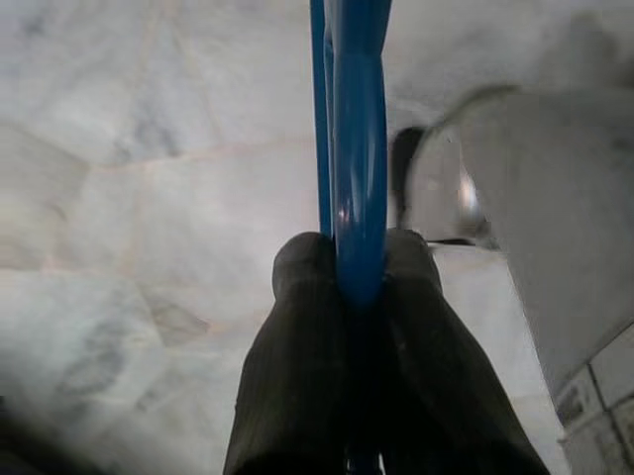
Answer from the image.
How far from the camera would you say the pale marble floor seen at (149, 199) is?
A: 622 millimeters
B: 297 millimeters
A: 622 millimeters
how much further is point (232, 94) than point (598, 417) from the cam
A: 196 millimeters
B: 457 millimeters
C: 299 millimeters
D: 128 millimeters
B: 457 millimeters
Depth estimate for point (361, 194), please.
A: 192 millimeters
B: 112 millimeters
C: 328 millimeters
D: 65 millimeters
D: 65 millimeters
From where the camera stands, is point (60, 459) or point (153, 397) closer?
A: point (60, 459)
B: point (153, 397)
B: point (153, 397)
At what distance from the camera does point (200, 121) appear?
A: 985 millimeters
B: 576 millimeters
B: 576 millimeters
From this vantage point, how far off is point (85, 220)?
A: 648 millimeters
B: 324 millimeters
A: 648 millimeters
